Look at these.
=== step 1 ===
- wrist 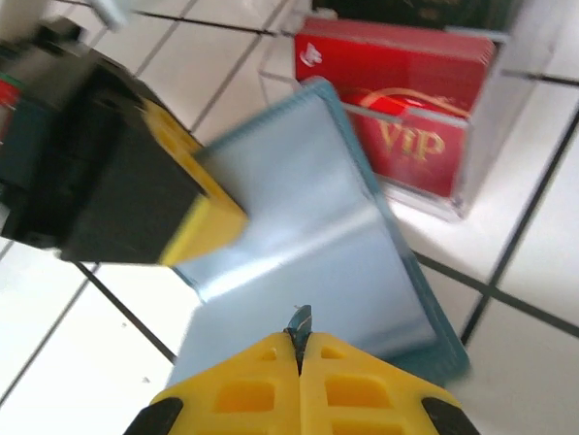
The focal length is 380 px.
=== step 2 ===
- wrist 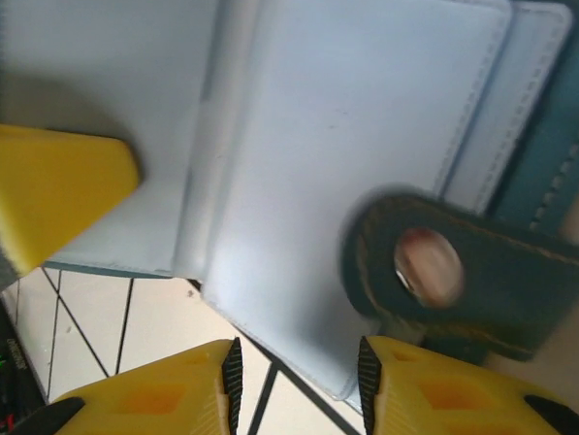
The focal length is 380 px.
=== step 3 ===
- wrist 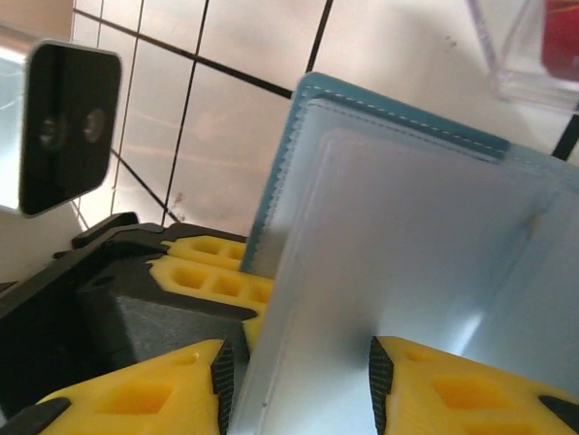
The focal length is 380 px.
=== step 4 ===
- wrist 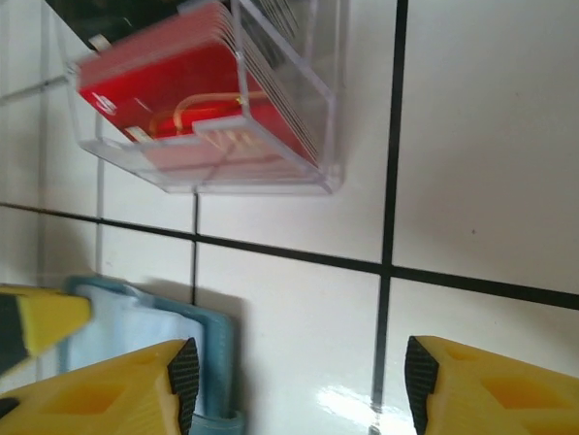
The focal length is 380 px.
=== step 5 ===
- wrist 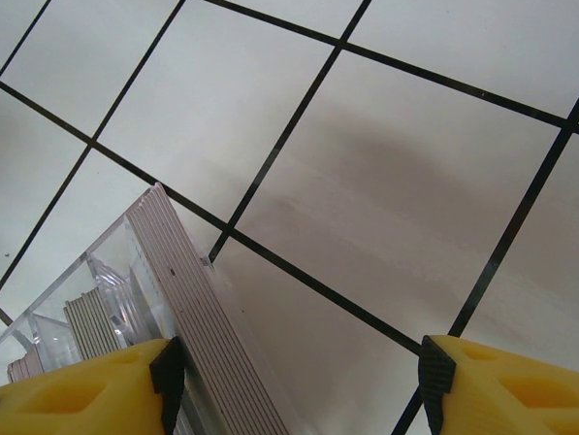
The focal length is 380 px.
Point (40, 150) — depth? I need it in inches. 8.6
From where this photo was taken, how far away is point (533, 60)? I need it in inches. 5.9
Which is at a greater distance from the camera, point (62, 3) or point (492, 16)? point (62, 3)
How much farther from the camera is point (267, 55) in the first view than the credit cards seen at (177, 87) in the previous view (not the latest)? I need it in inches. 5.2
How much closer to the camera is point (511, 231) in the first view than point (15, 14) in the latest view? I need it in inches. 4.1
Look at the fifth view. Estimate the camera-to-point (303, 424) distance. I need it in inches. 5.7
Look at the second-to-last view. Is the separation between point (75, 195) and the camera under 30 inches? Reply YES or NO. YES
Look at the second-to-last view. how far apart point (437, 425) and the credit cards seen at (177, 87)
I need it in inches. 4.7
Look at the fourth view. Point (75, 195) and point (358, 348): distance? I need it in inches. 9.2
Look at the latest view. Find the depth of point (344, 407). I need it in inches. 5.6
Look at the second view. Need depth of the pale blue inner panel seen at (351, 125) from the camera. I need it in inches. 3.8
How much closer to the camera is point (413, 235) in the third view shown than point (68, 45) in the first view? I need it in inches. 2.0
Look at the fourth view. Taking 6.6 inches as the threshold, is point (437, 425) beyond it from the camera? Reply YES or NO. NO
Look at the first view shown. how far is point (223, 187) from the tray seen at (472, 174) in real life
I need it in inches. 4.0
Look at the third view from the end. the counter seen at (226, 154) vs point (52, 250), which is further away counter seen at (226, 154)
